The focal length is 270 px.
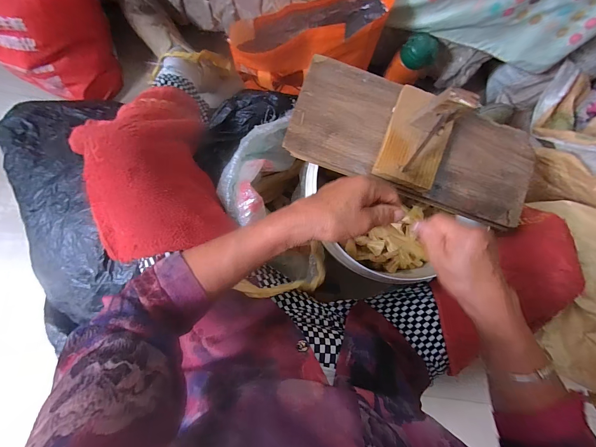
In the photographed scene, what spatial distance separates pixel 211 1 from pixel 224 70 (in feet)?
0.454

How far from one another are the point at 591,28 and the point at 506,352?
0.645m

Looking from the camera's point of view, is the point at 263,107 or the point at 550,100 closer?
the point at 263,107

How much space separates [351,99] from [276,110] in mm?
142

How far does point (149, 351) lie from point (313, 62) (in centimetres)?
43.8

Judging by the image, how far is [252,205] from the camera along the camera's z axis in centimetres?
41.1

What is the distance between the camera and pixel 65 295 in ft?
1.695

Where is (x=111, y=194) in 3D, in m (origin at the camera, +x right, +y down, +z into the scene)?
(-0.259, -0.041, 0.381)

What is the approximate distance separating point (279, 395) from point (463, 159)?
41.8 cm

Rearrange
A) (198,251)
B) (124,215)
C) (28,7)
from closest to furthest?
(198,251) < (124,215) < (28,7)

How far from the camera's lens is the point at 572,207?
1.843ft

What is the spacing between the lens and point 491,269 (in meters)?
0.287

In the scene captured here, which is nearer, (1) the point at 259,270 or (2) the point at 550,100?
(1) the point at 259,270

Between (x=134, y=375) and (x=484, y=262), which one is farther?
(x=484, y=262)

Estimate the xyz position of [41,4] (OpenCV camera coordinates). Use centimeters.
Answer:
(-48.8, -41.7, 52.2)

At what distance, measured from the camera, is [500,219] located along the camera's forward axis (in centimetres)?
42.9

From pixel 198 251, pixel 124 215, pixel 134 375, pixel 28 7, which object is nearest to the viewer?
pixel 134 375

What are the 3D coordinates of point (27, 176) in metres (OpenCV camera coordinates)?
(-0.498, -0.087, 0.505)

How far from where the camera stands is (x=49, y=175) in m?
0.496

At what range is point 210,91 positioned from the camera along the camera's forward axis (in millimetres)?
727

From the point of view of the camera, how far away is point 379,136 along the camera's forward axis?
422 millimetres

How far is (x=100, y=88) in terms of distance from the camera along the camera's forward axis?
676mm

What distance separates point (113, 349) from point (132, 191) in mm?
227
